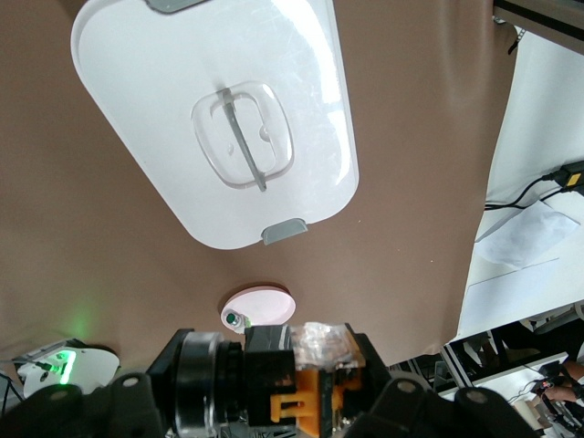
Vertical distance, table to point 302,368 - 446 millimeters
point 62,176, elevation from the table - 0 millimeters
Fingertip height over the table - 422 millimeters
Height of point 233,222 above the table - 153 millimeters
